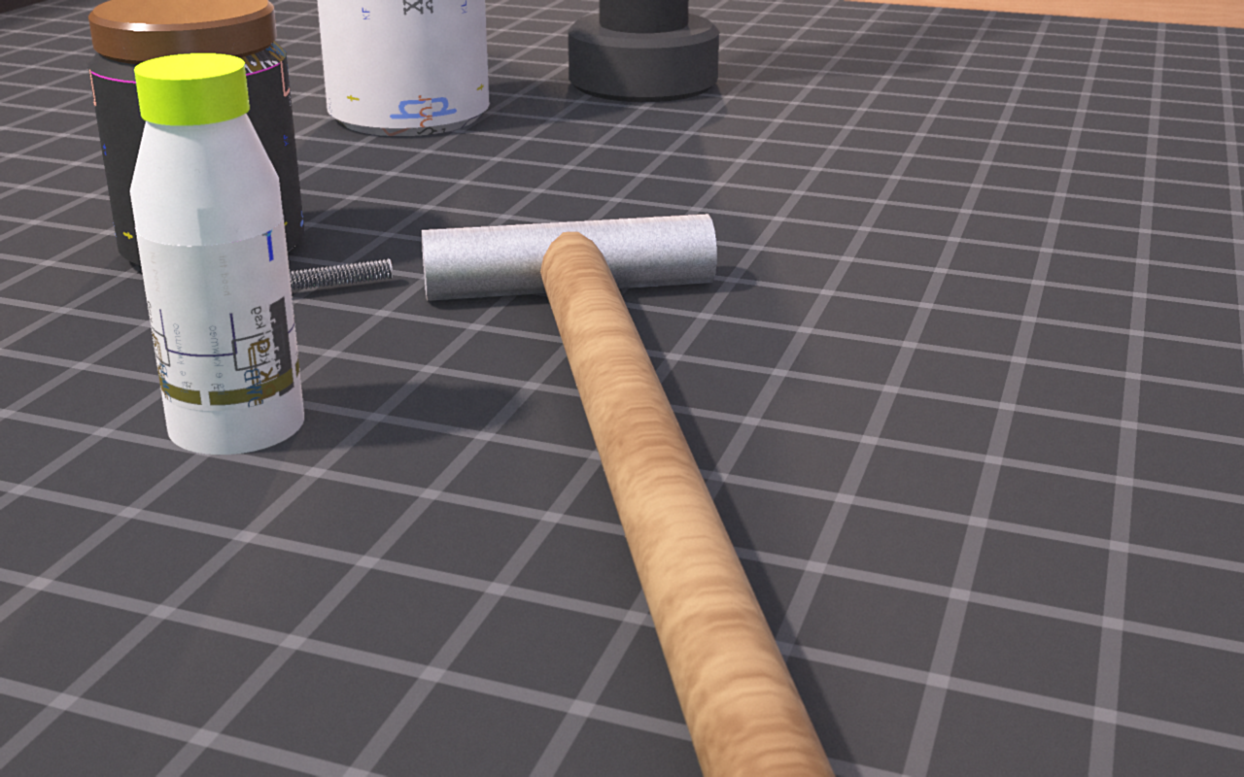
From the viewpoint of this photo, the hammer seen at (651,469) is 38.1 cm away.
The camera depth at pixel (1056,726) is 32.6 cm.
The camera is separated from the bottle seen at (214,259) by 41.2 cm.
The distance from the camera to pixel (497,56) exceeds that to pixel (174,369) by 46.9 cm.
The z-distance from the camera to pixel (144,172) is 40.8 cm.
In the real scene, pixel (423,95) and the bottle seen at (214,259) are separated by 33.8 cm, point to point.
